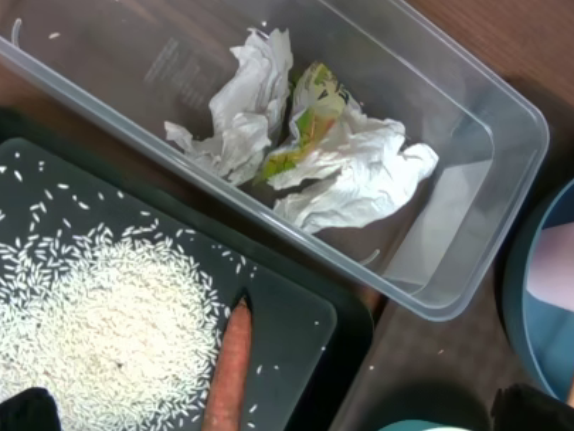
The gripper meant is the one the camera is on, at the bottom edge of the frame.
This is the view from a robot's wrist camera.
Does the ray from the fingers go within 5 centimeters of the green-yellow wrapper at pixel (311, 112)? Yep.
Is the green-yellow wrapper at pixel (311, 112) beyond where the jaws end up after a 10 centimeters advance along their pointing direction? Yep.
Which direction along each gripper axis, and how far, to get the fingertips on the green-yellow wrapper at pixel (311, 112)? Right: 2.3 centimeters, up: 2.5 centimeters, forward: 20.2 centimeters.
